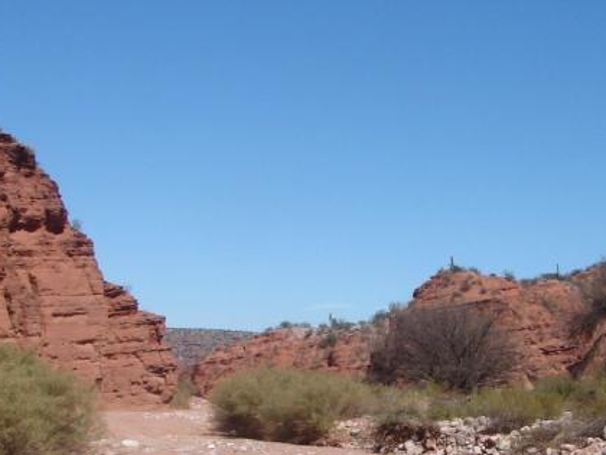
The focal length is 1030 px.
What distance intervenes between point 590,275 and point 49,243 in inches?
981

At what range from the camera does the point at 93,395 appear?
61.6ft

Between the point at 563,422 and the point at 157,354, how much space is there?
1811cm

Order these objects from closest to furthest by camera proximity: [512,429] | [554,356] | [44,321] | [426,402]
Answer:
[512,429]
[426,402]
[44,321]
[554,356]

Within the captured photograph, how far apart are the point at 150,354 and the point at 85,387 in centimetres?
1556

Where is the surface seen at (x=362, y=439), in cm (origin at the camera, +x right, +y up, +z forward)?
(150, -532, 2545)

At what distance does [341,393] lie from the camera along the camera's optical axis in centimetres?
2608

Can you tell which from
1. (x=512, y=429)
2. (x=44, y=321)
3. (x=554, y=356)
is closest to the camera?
(x=512, y=429)

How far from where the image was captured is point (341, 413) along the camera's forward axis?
26.0 metres

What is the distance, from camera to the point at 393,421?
2466cm

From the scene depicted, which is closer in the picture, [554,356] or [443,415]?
[443,415]

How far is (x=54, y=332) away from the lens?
31.1 metres

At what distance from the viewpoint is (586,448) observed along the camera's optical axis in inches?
697

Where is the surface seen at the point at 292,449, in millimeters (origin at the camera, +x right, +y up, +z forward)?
(-241, -4979, 22800)

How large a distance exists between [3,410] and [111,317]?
18.3m

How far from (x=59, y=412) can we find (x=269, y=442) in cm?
852

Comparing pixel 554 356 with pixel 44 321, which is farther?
pixel 554 356

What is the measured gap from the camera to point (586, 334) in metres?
33.1

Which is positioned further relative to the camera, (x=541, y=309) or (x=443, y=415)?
(x=541, y=309)

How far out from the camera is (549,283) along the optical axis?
148 feet

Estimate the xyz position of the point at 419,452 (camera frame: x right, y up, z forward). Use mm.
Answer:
(2609, -5060, 22720)

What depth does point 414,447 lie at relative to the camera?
75.6 feet

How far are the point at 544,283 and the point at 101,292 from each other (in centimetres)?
2105
